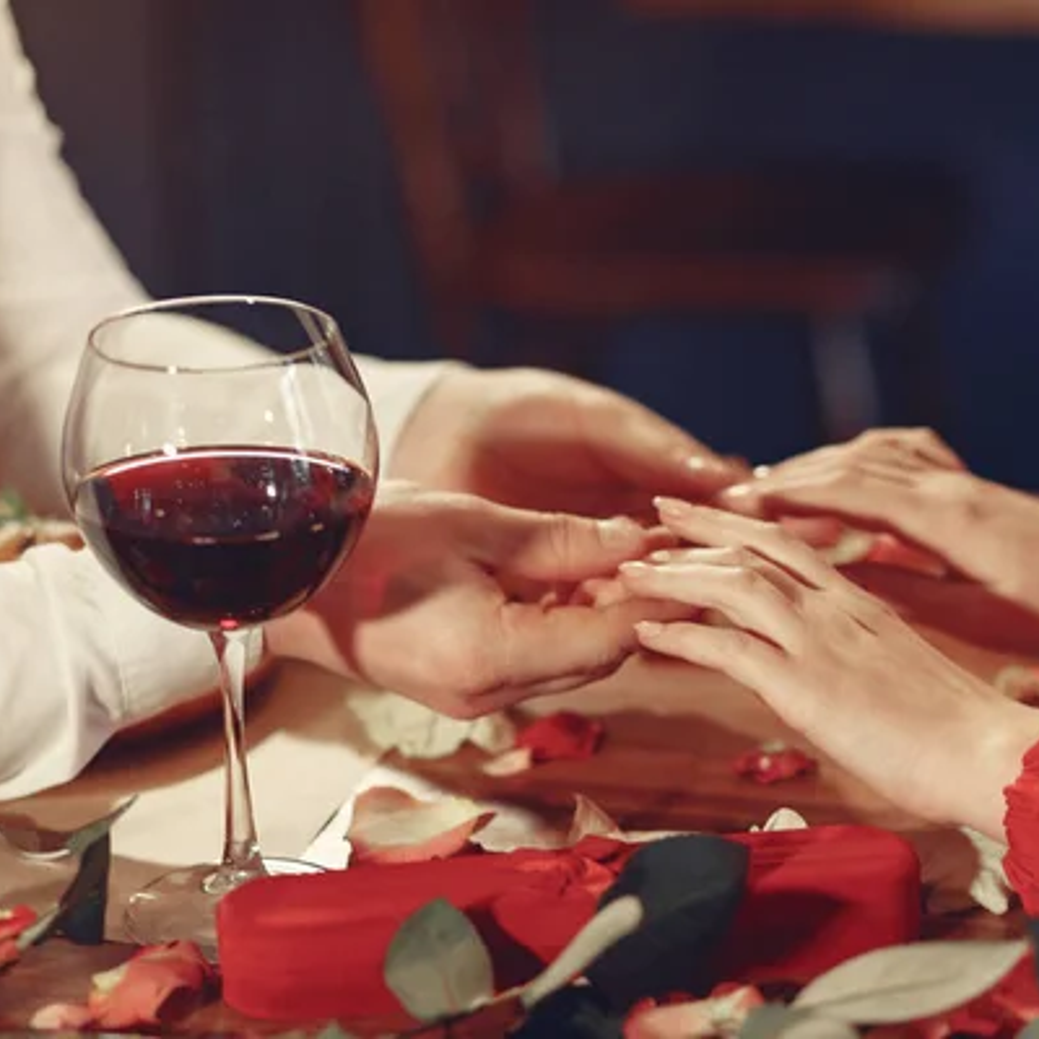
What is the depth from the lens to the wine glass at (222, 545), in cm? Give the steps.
Edge pixels: (210, 295), (210, 955)
True span across the view: about 21.1 cm
Span in pixels = 955 - 295 = 660 px
Focal length: about 3780 px
Depth = focal length * true span / span in pixels = 3780 * 21.1 / 660 = 120.8 cm
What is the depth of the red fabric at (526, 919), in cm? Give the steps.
Edge pixels: (217, 958), (918, 888)
True span across the view: about 21.6 cm
Span in pixels = sqrt((918 - 217)^2 + (958 - 888)^2) = 704 px
Depth = focal length * true span / span in pixels = 3780 * 21.6 / 704 = 116.0 cm
